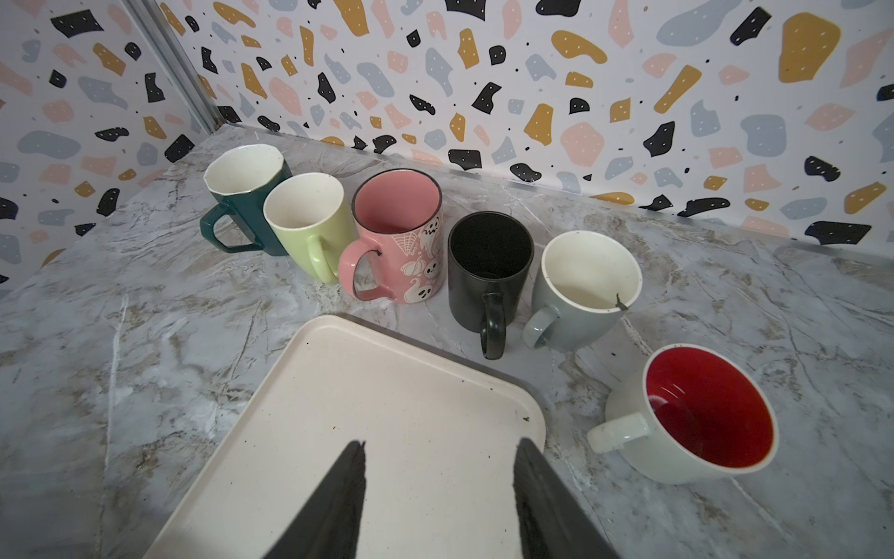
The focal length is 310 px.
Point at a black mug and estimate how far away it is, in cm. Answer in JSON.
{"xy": [489, 243], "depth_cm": 33.6}
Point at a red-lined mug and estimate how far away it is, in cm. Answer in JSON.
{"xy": [396, 206], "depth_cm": 34.4}
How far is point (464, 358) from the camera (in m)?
0.334
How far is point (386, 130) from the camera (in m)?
0.535
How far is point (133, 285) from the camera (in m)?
0.405
